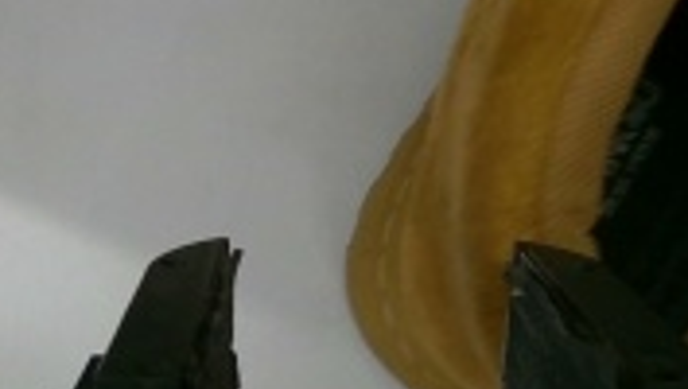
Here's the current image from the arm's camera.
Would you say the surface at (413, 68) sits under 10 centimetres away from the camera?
No
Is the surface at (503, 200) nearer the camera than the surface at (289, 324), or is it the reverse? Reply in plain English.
The nearer one is the surface at (503, 200).
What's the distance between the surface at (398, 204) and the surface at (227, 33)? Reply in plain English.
Estimated: 7.7 centimetres.
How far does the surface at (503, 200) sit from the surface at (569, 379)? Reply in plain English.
It's about 5.8 centimetres.
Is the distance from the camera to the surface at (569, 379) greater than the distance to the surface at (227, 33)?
No
